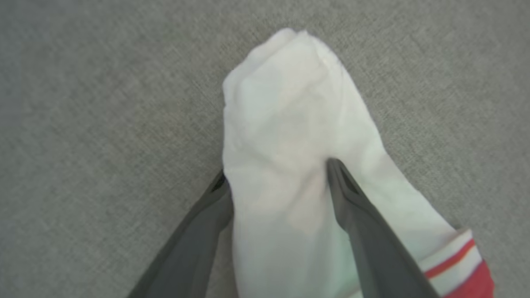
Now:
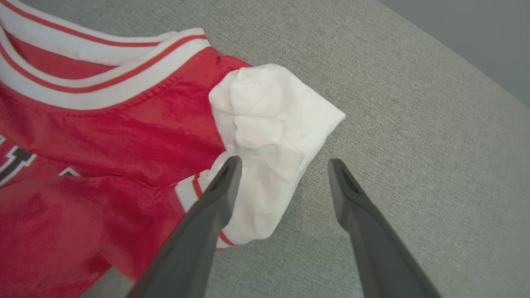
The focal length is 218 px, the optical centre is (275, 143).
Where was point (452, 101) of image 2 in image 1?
out of view
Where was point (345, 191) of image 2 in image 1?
on the gripper
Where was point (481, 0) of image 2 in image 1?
out of view
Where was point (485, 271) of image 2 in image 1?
out of view
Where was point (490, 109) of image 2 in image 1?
out of view
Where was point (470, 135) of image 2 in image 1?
out of view
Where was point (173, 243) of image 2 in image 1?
on the gripper
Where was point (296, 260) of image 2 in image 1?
out of view
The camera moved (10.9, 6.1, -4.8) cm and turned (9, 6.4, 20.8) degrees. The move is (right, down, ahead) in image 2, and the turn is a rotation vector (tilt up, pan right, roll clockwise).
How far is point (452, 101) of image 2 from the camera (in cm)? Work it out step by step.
In image 1: out of view, so can't triangulate
Estimated depth ≈ 19.9 cm
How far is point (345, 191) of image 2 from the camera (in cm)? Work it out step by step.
In image 1: it moves with the camera, so can't triangulate
Estimated depth ≈ 8.3 cm
